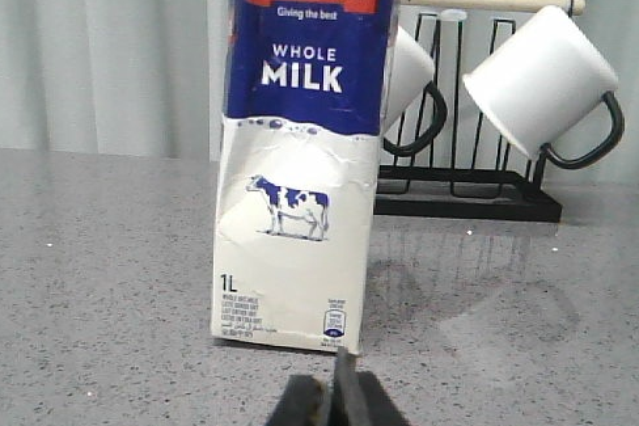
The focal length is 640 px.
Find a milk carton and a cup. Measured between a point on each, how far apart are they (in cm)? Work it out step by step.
Milk carton: at (308, 50), depth ≈ 26.9 cm
Cup: at (546, 76), depth ≈ 48.7 cm
Difference across the image ≈ 18.0 cm
Depth difference = 48.7 - 26.9 = 21.8 cm
Total distance = sqrt(difference across the image^2 + depth difference^2) = sqrt(18.0^2 + 21.8^2) = 28.3 cm
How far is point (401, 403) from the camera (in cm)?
28.8
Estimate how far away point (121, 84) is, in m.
0.678
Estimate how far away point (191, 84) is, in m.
0.694
